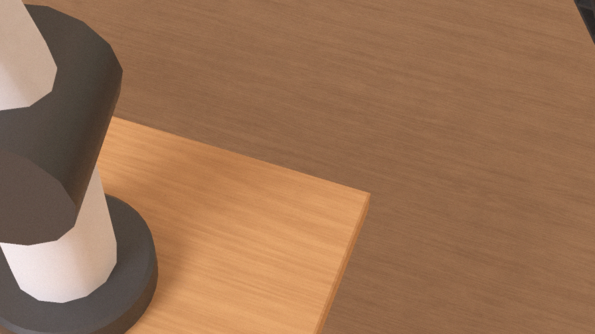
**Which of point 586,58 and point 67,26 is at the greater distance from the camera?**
point 586,58

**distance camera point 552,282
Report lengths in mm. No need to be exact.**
about 1636 mm

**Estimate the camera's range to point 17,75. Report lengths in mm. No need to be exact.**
about 507 mm

